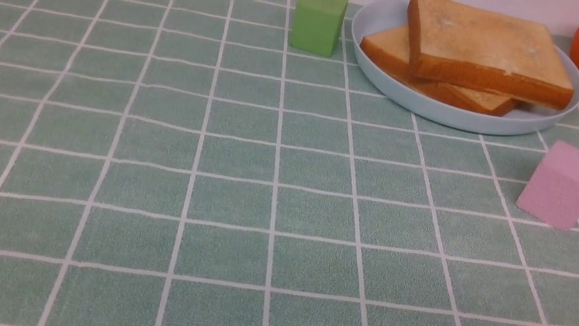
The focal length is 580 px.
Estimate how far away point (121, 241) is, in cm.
27.6
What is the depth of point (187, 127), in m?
0.35
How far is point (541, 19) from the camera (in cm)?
53.6
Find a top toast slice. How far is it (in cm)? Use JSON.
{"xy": [482, 50], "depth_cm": 40.4}
